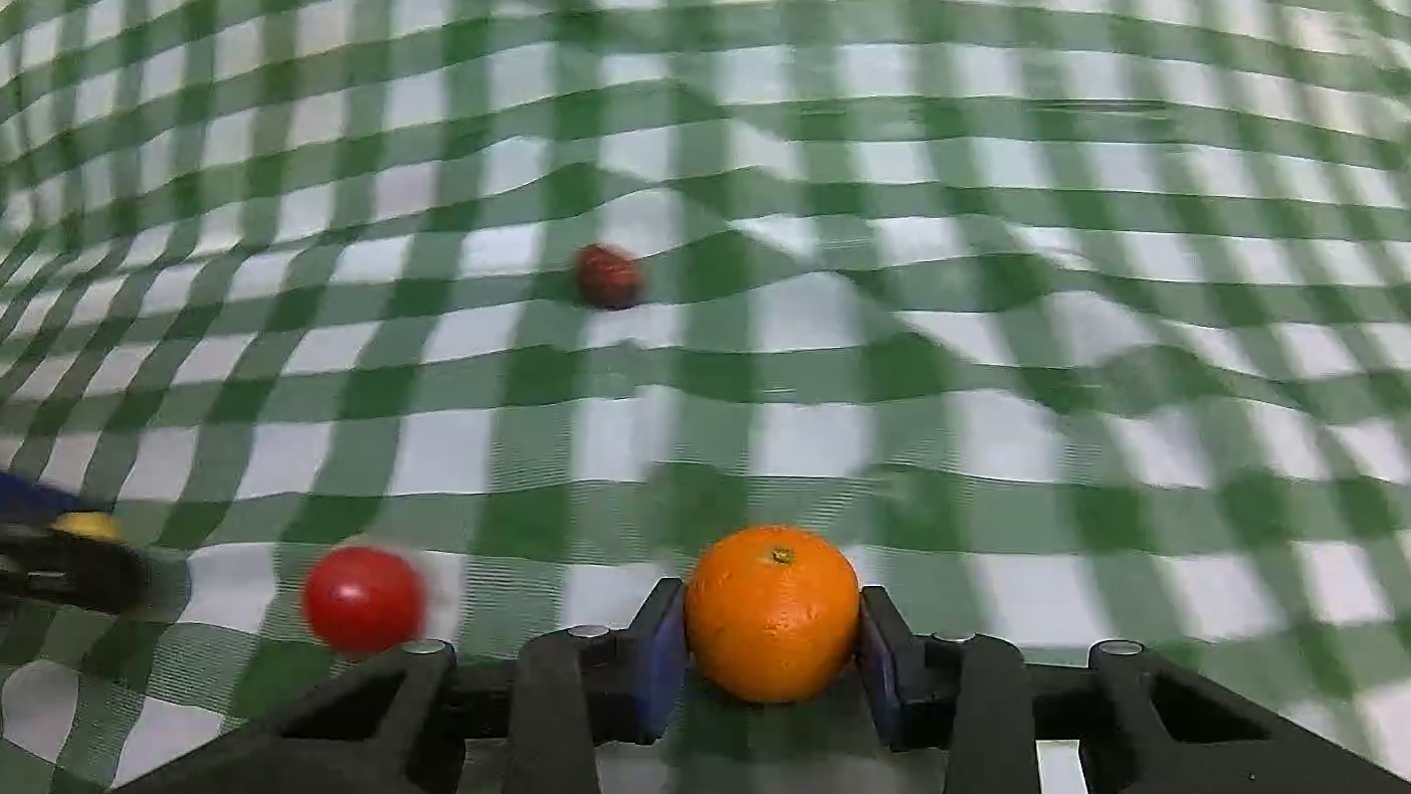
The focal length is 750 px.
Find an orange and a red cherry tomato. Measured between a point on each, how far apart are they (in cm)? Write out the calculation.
Orange: pixel (771, 597), depth ≈ 12.7 cm
Red cherry tomato: pixel (364, 597), depth ≈ 15.2 cm
Gap across the image ≈ 9.5 cm
Depth gap = 15.2 − 12.7 = 2.5 cm
Straight-line distance = √(gap across the image² + depth gap²) = √(9.5² + 2.5²) = 9.8 cm
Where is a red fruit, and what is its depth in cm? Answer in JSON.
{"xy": [609, 279], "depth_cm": 26.3}
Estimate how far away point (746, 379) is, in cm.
23.7
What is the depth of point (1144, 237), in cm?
30.7
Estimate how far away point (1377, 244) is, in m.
0.30
